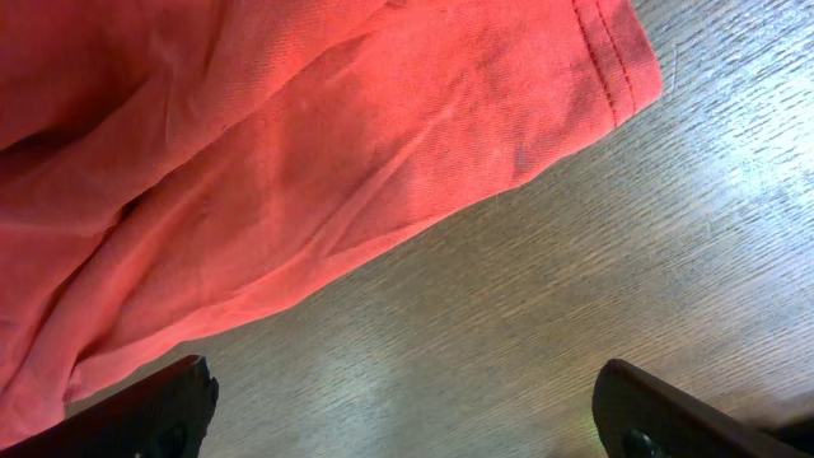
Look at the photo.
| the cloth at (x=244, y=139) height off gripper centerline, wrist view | 40 mm up |
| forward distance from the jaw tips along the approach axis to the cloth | 69 mm |
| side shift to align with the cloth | 55 mm to the left |
